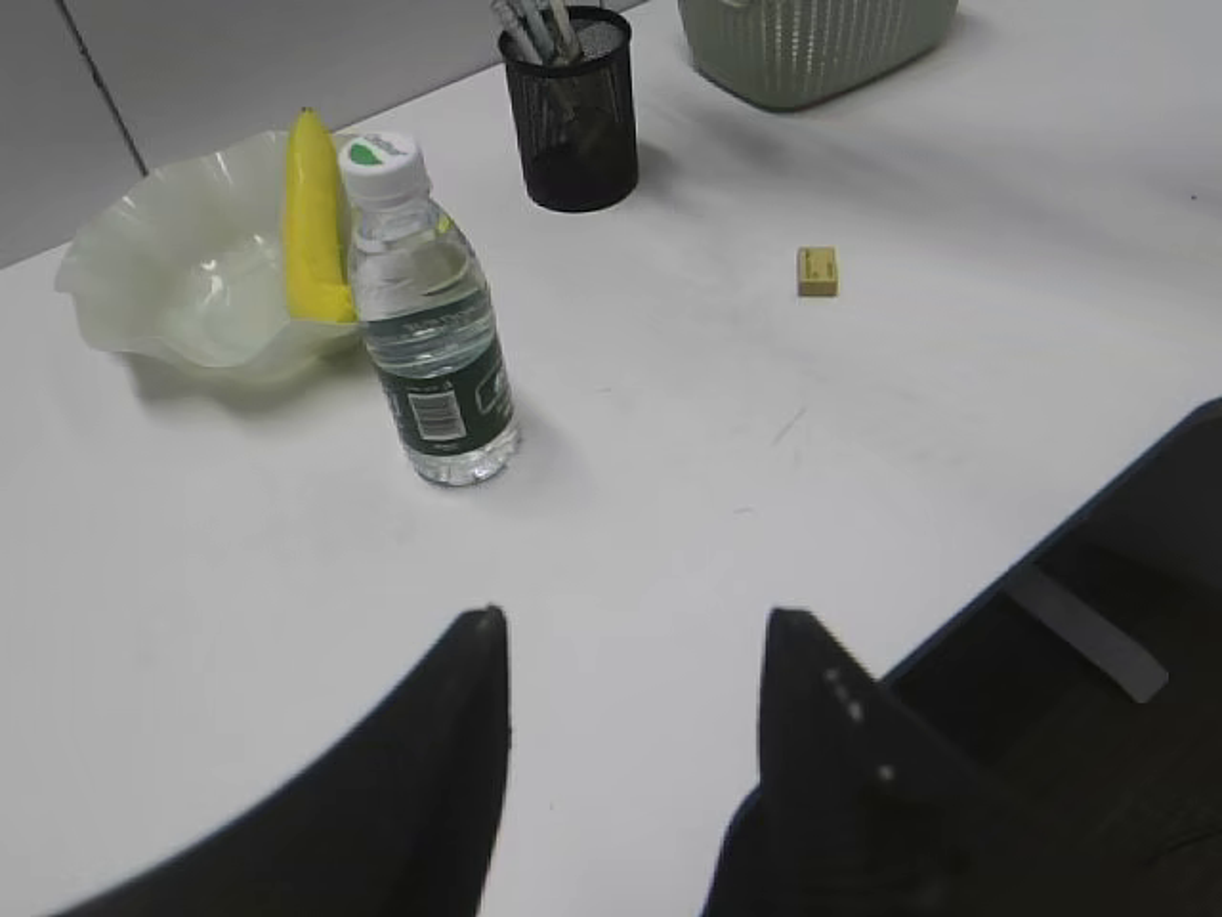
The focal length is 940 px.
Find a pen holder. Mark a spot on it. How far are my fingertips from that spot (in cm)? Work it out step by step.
Where the fingertips would meet: pixel (632, 700), depth: about 12.0 cm
Pen holder: pixel (575, 119), depth: about 57.3 cm
Ahead = object depth - fingertip depth = 57.3 - 12.0 = 45.3 cm
Right of the fingertips: about -2.4 cm
Down from the fingertips: about -22.0 cm
Straight-line distance = sqrt(ahead^2 + right^2 + down^2) = sqrt(45.3^2 + (-2.4)^2 + (-22.0)^2) = 50.4 cm
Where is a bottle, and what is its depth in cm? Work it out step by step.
Pixel: (417, 281)
Edges: (361, 323), (487, 291)
Span in pixels = sqrt((487 - 361)^2 + (323 - 291)^2) = 130 px
True span: about 5.4 cm
Distance = focal length * true span / span in pixels = 940 * 5.4 / 130 = 39.0 cm
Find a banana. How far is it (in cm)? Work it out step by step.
Pixel: (319, 297)
Edges: (282, 219), (339, 214)
Span in pixels = sqrt((339 - 282)^2 + (219 - 214)^2) = 57 px
True span: about 3.3 cm
Distance = focal length * true span / span in pixels = 940 * 3.3 / 57 = 54.4 cm
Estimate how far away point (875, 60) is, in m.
0.677
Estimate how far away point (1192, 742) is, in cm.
104.5
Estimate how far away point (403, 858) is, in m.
0.070
